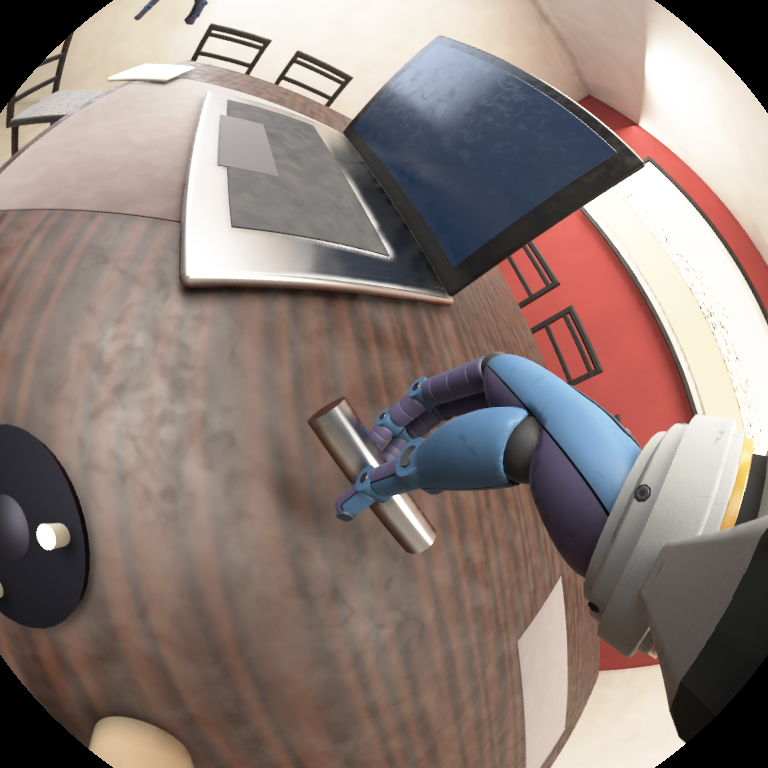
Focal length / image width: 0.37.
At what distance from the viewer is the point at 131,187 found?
0.643 ft

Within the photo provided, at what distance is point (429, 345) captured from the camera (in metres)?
0.459

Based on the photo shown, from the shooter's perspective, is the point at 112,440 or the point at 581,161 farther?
the point at 581,161

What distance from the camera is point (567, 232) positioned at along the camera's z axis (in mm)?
2102

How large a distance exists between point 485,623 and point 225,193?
0.694 metres

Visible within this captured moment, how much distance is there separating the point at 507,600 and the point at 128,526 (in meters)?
0.504

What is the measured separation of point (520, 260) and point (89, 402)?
3185 mm

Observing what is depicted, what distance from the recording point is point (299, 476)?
0.236 m

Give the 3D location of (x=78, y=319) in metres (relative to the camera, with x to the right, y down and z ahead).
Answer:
(-0.268, -0.057, 0.139)

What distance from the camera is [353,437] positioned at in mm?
159

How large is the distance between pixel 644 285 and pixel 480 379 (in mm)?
2638

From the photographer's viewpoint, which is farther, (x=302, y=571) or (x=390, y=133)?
(x=390, y=133)

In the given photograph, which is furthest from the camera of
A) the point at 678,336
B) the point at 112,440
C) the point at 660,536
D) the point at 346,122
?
the point at 678,336

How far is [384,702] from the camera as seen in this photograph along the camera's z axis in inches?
6.31

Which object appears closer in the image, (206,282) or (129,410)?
(129,410)

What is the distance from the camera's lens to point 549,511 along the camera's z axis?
60 mm

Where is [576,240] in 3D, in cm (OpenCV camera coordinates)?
(185.5, -138.3, 204.1)

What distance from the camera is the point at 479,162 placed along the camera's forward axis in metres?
0.417

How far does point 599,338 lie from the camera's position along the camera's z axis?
1.941 meters

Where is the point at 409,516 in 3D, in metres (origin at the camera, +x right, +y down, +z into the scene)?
(0.017, 0.087, 0.171)

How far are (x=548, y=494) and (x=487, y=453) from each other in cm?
2.5

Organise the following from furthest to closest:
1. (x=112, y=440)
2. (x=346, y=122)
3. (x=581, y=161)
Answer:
(x=346, y=122), (x=581, y=161), (x=112, y=440)

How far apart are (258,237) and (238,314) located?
105 millimetres
